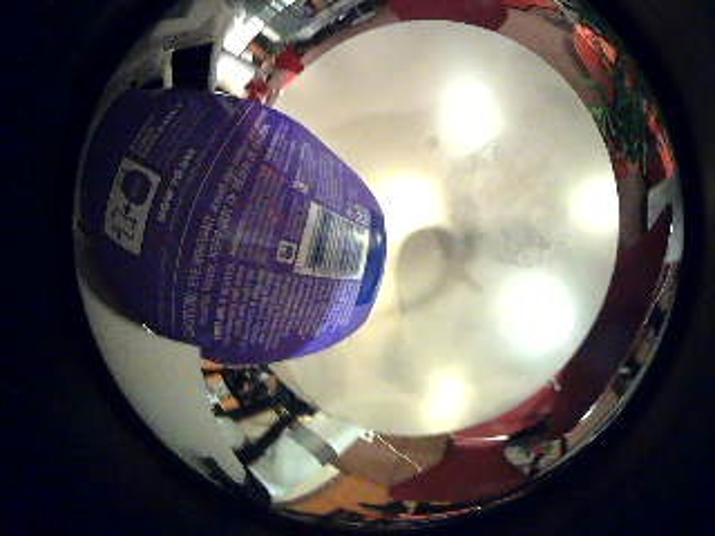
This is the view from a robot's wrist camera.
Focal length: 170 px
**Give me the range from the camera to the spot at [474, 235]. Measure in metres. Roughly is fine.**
0.15 m.

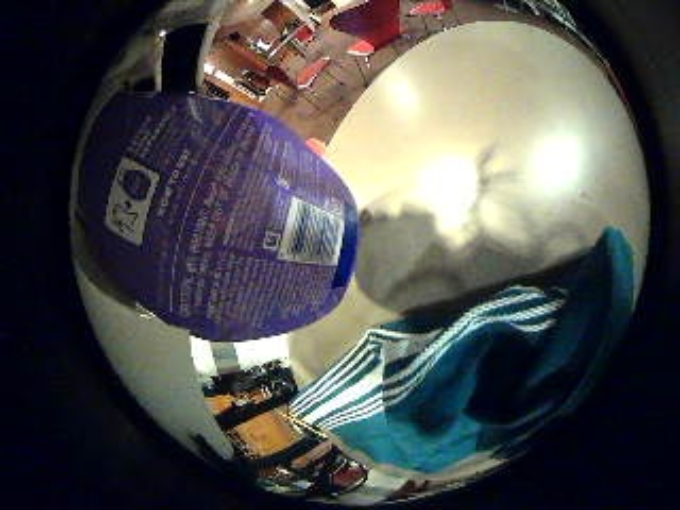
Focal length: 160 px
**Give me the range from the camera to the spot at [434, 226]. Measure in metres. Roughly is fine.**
0.12 m.

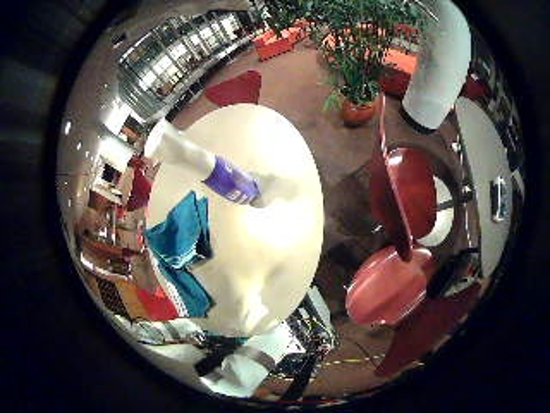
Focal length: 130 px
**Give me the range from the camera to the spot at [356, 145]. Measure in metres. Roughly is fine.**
1.17 m.

